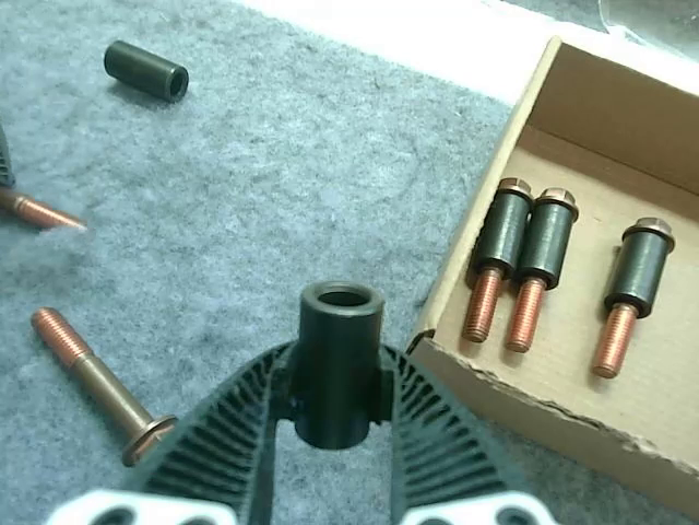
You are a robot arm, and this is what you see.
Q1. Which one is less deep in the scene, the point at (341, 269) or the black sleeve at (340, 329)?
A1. The black sleeve at (340, 329).

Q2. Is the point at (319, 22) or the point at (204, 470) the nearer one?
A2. The point at (204, 470).

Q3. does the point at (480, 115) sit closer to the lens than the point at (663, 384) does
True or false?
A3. False.

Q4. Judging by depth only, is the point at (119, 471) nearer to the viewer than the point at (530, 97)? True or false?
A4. True.

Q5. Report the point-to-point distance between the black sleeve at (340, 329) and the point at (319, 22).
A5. Approximately 0.229 metres.

